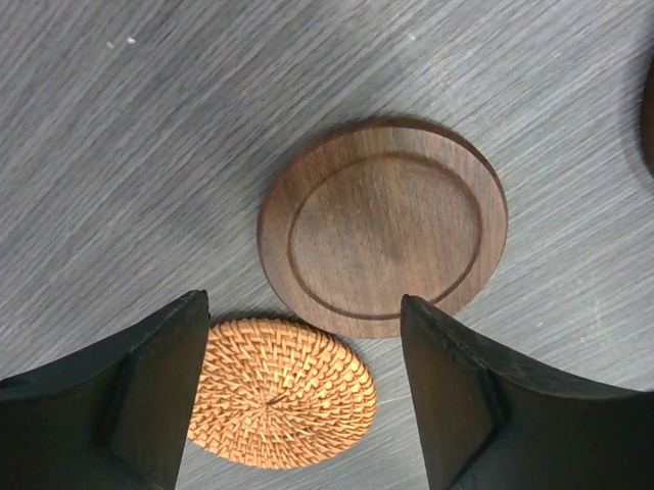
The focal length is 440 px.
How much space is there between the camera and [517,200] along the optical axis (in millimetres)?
160

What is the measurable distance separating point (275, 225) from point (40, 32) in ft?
0.299

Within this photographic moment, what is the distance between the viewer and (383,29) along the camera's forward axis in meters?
0.130

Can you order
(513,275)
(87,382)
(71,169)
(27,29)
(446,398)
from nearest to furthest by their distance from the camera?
1. (87,382)
2. (446,398)
3. (27,29)
4. (71,169)
5. (513,275)

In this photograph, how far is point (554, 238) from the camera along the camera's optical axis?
6.64 inches

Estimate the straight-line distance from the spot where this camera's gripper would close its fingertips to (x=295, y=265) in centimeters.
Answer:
2.0

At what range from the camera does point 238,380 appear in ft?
0.640

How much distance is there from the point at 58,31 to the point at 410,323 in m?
0.136

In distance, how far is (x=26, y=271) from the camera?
168 mm

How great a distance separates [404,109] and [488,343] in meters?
0.079

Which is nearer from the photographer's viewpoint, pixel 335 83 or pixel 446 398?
pixel 446 398

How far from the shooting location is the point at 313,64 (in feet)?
0.440

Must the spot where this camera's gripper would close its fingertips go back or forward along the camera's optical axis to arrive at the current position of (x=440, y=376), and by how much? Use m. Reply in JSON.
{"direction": "back", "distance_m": 0.045}

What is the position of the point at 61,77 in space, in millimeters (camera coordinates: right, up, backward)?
(-82, 52, -133)

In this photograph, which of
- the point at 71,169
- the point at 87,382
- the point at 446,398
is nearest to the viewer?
the point at 87,382

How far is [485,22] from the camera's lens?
13.0 cm

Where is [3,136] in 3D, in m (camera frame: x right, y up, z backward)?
(-0.107, 0.036, -0.141)

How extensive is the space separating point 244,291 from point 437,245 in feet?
0.253

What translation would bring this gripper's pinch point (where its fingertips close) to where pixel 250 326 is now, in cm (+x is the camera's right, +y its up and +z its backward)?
(-2.3, -1.4, -3.0)

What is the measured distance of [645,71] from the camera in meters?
0.139

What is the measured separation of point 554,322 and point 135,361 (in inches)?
6.72

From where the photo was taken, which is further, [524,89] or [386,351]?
[386,351]

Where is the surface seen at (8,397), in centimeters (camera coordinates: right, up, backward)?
(-4.1, -2.0, -5.5)

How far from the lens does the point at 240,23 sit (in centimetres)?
12.7

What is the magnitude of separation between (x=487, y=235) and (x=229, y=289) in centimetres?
10.0

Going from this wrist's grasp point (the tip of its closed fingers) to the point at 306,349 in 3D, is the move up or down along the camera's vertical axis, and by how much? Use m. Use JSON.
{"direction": "down", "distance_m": 0.025}
